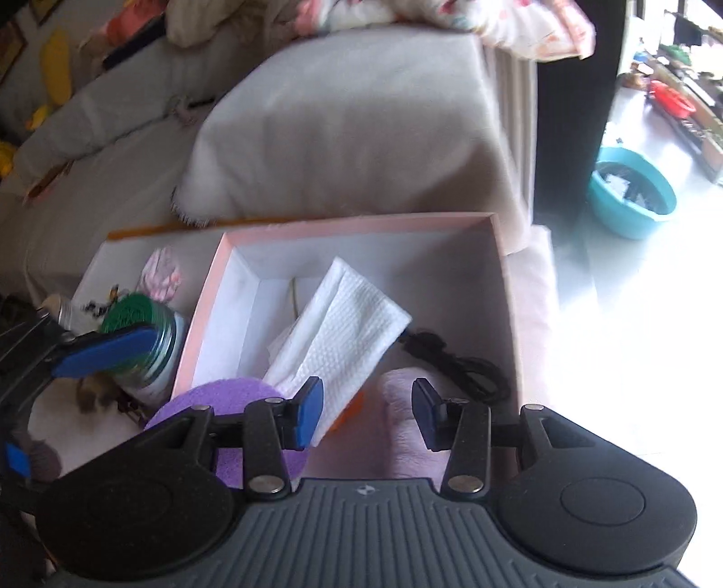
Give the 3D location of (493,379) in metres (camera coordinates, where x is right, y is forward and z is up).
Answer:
(0.071, 0.174, -0.041)

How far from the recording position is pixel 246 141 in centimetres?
25.9

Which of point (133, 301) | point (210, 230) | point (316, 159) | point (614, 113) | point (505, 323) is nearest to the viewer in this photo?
point (505, 323)

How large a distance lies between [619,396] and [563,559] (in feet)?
2.96

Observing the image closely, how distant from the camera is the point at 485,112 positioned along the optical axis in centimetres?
19.5

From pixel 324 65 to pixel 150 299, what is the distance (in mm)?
238

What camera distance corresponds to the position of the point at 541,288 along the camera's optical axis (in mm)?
240

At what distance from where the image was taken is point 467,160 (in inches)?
8.54

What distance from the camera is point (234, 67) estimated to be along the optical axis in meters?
0.69

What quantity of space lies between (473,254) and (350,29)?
29.1cm

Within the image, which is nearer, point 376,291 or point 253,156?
point 376,291

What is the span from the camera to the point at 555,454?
0.06 meters

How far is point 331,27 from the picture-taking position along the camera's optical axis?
28.2cm

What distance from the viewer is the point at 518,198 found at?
22.2 centimetres

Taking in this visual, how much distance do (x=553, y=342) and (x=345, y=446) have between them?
0.16 m

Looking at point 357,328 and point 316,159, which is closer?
point 357,328

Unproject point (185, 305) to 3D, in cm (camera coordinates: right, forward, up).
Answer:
(-17.9, 30.3, 0.1)

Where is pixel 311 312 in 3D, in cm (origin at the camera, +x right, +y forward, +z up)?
(-3.7, 22.8, -0.5)

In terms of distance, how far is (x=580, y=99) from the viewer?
0.57 m

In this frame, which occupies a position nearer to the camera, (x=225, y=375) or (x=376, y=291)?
(x=376, y=291)

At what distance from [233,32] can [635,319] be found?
134.5 centimetres

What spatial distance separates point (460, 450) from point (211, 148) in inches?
12.32

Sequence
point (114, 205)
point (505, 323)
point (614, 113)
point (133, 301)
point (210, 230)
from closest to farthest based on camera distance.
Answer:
point (505, 323)
point (133, 301)
point (210, 230)
point (114, 205)
point (614, 113)
